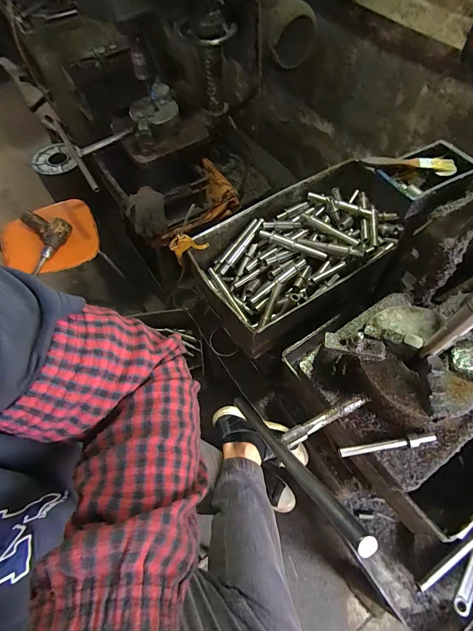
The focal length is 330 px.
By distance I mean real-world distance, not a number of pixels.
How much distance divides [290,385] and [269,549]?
39.3 cm

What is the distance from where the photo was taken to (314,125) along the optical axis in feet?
5.740

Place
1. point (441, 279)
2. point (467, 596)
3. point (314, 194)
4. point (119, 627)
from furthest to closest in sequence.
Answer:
point (314, 194) > point (467, 596) > point (441, 279) > point (119, 627)

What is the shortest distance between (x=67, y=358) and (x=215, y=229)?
27.22 inches

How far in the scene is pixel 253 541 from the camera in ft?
1.812

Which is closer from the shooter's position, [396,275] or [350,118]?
[396,275]

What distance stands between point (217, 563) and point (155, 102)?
1.317 meters

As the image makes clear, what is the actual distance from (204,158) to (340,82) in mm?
732

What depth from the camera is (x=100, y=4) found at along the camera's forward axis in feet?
2.577

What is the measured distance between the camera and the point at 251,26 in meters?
1.059

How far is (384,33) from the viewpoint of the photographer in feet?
3.914

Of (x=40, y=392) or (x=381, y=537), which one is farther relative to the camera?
(x=381, y=537)

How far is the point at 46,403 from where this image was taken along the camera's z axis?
0.692ft

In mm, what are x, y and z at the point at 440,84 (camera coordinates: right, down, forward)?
(693, -786, 1123)

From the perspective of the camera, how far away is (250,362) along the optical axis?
1.010m

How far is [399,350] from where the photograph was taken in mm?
551

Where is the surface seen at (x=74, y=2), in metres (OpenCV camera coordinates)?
(-0.686, -1.327, 1.400)

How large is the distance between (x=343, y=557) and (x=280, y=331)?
0.922 meters

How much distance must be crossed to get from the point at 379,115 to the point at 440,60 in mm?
293

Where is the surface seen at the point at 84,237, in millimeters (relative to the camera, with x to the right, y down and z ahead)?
(-597, -305, 1299)

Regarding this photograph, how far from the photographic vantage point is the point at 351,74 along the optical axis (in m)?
1.420

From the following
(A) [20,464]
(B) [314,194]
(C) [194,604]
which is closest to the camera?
(A) [20,464]

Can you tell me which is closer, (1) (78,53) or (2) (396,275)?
(2) (396,275)
